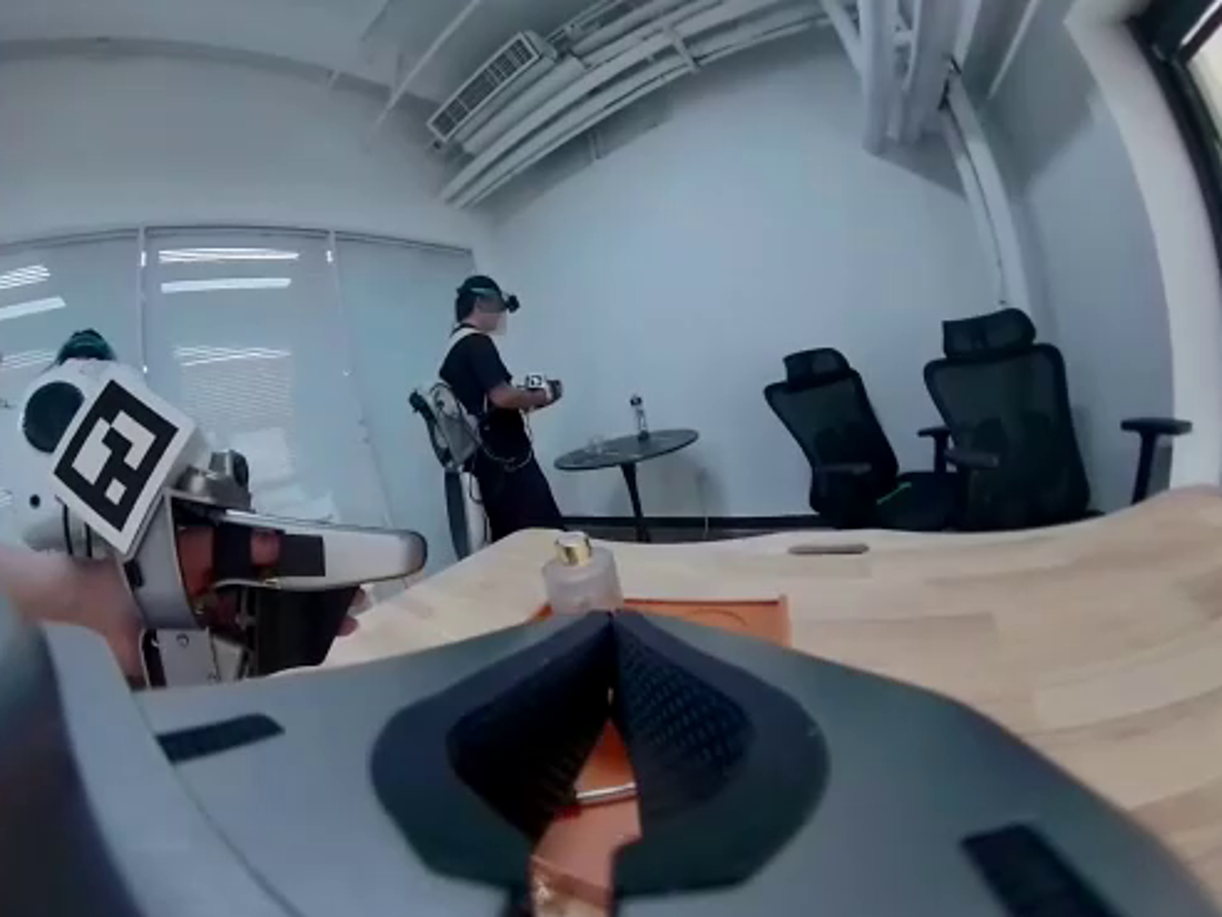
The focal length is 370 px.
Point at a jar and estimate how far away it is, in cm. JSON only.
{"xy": [584, 572], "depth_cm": 30.4}
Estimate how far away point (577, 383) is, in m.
2.632
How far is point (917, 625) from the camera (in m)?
0.290
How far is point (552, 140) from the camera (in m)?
2.060
